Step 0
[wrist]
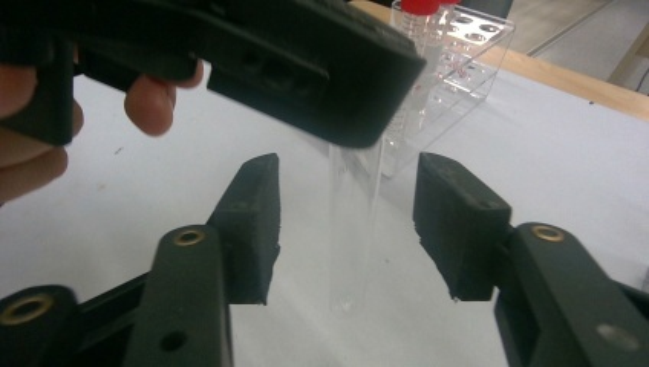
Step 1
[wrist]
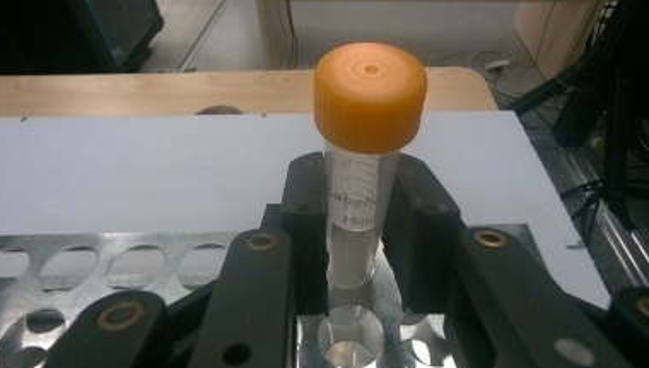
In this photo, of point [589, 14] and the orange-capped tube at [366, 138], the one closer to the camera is the orange-capped tube at [366, 138].
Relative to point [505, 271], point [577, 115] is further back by one hundred ten centimetres.
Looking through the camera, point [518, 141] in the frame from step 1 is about twenty-six centimetres away.
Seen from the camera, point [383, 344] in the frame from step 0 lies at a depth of seventeen centimetres.
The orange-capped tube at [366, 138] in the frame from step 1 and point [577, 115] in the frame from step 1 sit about one hundred thirty-eight centimetres from each other.
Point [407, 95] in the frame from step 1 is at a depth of six centimetres.
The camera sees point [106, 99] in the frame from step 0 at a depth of thirty-three centimetres.
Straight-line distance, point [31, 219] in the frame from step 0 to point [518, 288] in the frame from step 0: twenty-nine centimetres.
